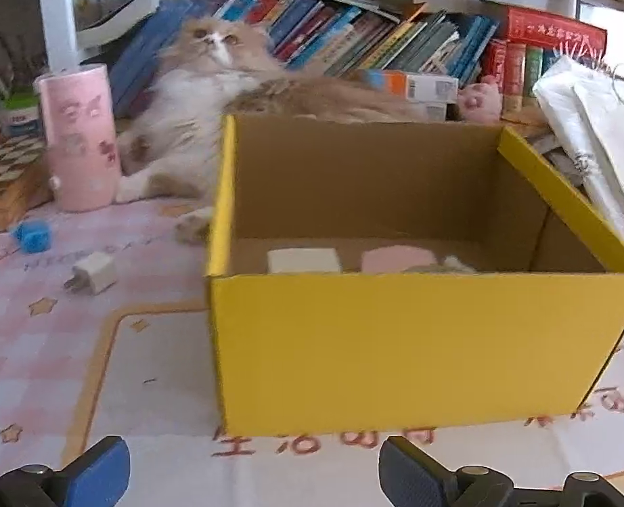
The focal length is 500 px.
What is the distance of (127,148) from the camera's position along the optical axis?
2.012ft

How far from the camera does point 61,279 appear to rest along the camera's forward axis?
41.3 cm

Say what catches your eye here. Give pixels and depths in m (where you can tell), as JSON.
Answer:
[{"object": "pink block", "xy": [396, 259], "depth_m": 0.384}, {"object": "white block", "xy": [303, 260]}, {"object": "yellow box", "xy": [410, 347], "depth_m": 0.244}]

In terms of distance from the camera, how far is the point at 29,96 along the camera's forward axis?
717 millimetres

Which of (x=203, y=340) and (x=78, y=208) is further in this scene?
(x=78, y=208)

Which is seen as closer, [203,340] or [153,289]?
[203,340]

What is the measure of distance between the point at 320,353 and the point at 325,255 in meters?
0.147

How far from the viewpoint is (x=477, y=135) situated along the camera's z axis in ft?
1.342

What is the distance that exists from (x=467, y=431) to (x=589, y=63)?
748 mm

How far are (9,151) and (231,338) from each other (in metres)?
0.583

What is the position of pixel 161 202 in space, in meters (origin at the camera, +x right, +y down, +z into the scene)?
(-0.170, -0.060, 0.559)

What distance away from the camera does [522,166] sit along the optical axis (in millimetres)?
379

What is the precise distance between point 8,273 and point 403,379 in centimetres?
37.7

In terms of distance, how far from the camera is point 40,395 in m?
0.291

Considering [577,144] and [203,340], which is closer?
[203,340]

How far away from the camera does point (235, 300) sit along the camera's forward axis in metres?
0.216

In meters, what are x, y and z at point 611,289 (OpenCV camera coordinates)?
(0.161, 0.013, 0.236)

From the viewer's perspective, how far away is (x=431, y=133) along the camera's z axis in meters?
0.404
